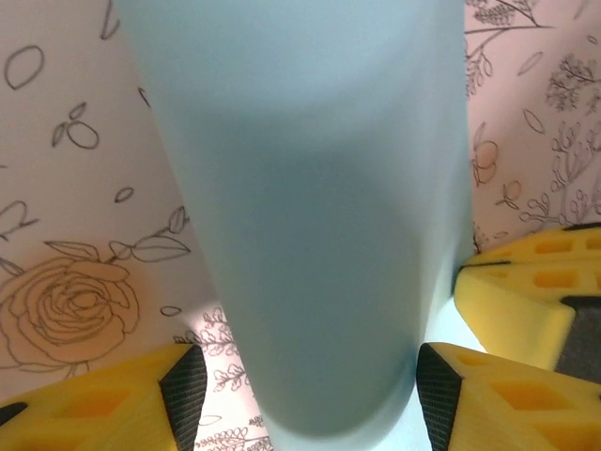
- Does aligning the hand with the paper seen at <99, 244> involve moving right? Return a boolean.
- false
- In the wrist cam view, is the paper seen at <99, 244> up or down from where the gripper points, and by how much in millimeters? Answer in a sentence.
- That's 34 millimetres up, gripper frame.
